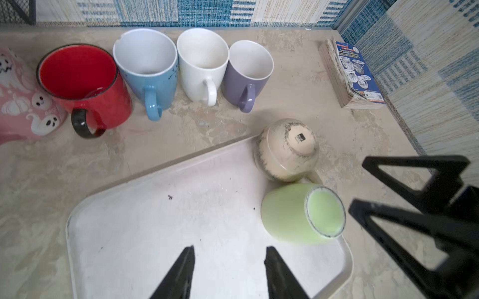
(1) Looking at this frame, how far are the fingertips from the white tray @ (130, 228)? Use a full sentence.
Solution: The gap between the jaw tips and the white tray @ (130, 228) is about 21.0 cm.
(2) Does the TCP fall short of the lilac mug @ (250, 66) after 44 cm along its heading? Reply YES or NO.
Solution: NO.
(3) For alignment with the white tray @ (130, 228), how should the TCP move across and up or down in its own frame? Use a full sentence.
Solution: Aligning the claw with the white tray @ (130, 228) in the tool frame takes 13.9 cm to the left and 12.0 cm down.
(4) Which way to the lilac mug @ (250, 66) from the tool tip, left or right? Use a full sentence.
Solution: Relative to my fingers, the lilac mug @ (250, 66) is on my right.
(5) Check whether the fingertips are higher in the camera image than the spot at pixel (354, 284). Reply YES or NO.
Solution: YES.
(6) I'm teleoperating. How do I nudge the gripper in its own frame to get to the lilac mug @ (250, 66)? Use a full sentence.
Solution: Measured from the fingertips in the gripper's own frame, the lilac mug @ (250, 66) lies 4.8 cm to the right, 6.6 cm up and 32.4 cm forward.
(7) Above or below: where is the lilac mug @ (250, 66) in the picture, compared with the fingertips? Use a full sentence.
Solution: In the picture, the lilac mug @ (250, 66) is above the fingertips.
